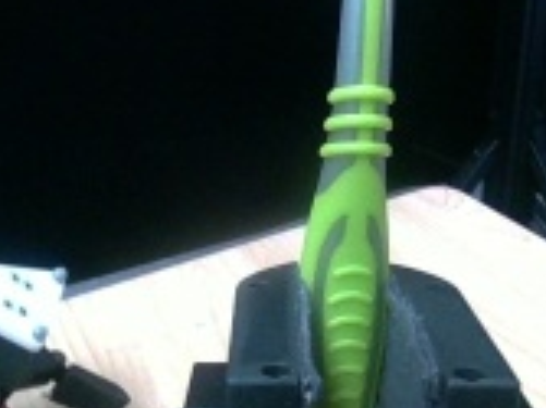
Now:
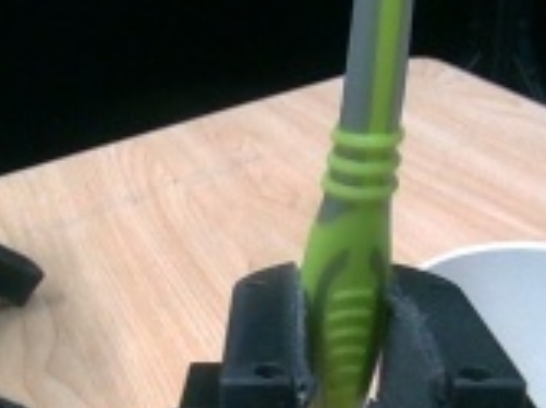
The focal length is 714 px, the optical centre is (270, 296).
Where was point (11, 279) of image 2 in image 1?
[103, 402]
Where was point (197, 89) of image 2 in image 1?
[233, 172]
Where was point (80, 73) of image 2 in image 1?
[127, 158]
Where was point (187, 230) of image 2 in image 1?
hidden
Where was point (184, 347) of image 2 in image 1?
out of view
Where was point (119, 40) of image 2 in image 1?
[163, 129]
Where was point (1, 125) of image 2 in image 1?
[53, 205]
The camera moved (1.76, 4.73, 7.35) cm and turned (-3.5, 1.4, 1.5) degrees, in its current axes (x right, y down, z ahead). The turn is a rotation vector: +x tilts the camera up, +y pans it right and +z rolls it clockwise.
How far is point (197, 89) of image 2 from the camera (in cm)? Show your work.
Same point in image 1: (233, 172)
Lens distortion: small
Without the rotation = (233, 172) rotated by (3.5, -1.4, -1.5) degrees = (211, 128)
Disparity in y = 128 - 89 = 39 px
Pixels from centre = 128 - 296 = -168 px
Depth = (focal length × move down - pixels from centre × move ahead) / disparity = (714 × 4.73 - (-168) × 7.35) / 39 = (3377.22 - (-1234.8)) / 39 = 4612.02 / 39 = 118.3 cm
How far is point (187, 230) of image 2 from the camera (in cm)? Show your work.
Same point in image 1: hidden, so can't triangulate
Estimated depth ≈ 38.9 cm
